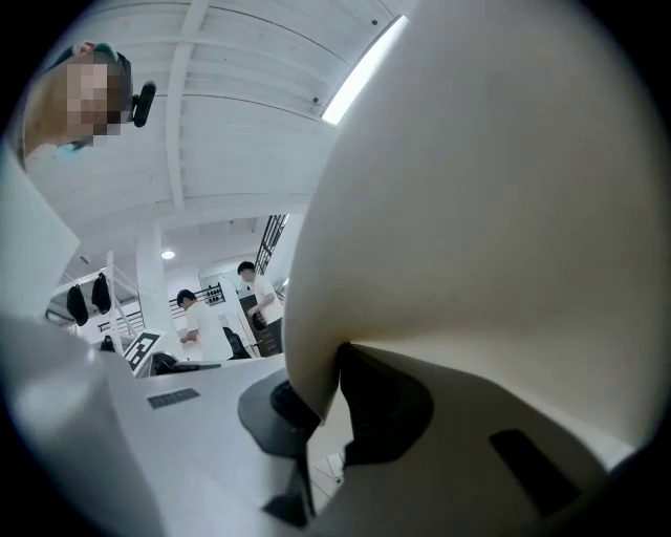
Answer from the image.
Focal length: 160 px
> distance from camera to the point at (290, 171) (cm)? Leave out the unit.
199.8
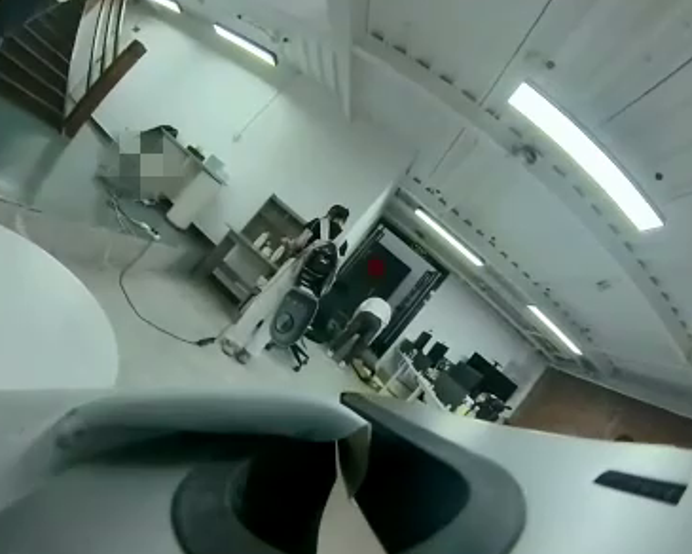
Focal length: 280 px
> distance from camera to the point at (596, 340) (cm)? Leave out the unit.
375.0
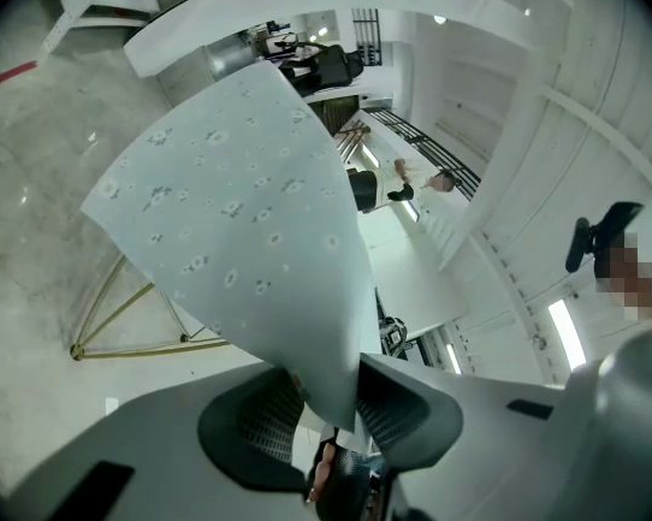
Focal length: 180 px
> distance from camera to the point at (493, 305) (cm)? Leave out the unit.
215.7
